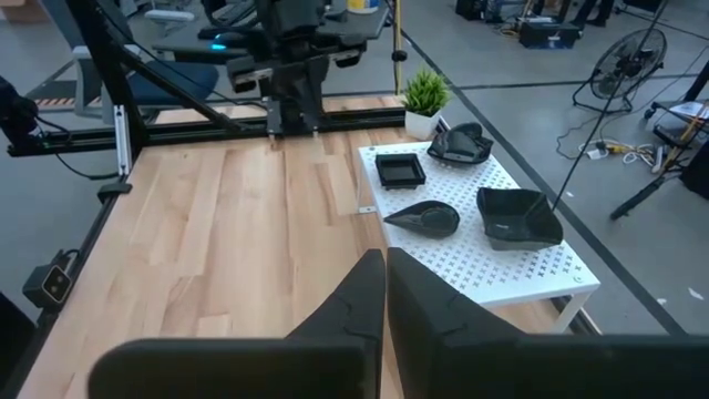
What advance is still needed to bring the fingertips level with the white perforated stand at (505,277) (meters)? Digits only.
0.253
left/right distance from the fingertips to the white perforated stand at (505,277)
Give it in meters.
right: 0.163
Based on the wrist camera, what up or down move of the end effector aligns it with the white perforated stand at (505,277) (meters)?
down: 0.167
